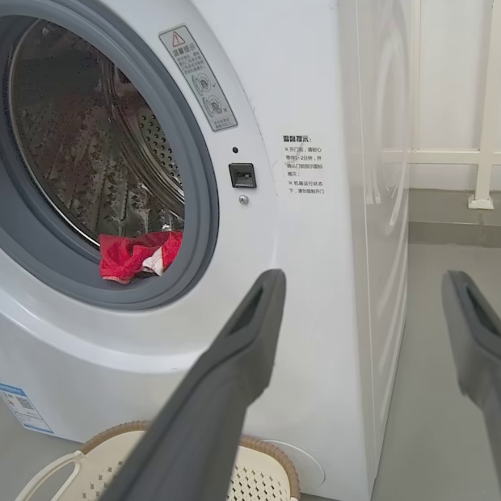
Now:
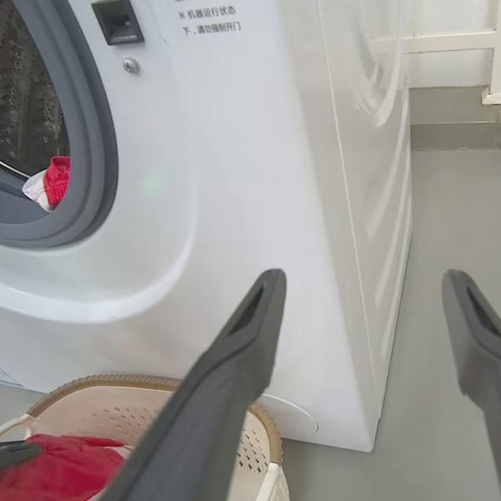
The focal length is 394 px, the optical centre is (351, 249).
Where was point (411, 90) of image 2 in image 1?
[410, 190]
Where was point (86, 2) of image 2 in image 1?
[224, 162]
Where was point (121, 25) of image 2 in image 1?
[243, 177]
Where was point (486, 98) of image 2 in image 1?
[471, 203]
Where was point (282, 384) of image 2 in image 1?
[300, 434]
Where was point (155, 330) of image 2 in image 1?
hidden
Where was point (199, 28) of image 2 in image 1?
[299, 190]
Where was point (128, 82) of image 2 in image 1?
[239, 208]
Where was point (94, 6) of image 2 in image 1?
[229, 165]
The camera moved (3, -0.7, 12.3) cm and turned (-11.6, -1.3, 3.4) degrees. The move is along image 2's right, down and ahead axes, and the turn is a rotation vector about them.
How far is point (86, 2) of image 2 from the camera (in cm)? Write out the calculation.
Same point in image 1: (224, 162)
Lens distortion: too large to triangulate
Depth ≈ 20.1 cm
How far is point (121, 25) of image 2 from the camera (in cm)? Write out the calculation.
Same point in image 1: (243, 177)
Lens distortion: too large to triangulate
Depth ≈ 20.3 cm
